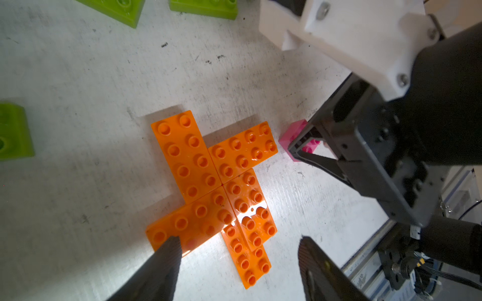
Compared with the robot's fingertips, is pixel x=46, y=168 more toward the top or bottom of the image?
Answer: Pixel x=46, y=168 is nearer the top of the image than the robot's fingertips.
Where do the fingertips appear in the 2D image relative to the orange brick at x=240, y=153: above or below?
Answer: The fingertips appear below the orange brick at x=240, y=153 in the 2D image.
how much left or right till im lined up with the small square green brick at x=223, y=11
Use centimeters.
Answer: Close to 1.5 cm to the left.
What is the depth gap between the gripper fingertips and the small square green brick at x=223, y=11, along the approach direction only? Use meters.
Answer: 0.134 m more.
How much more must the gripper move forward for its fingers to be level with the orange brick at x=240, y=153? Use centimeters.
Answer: Around 6.8 cm to go.
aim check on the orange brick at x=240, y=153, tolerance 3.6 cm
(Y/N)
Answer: Y
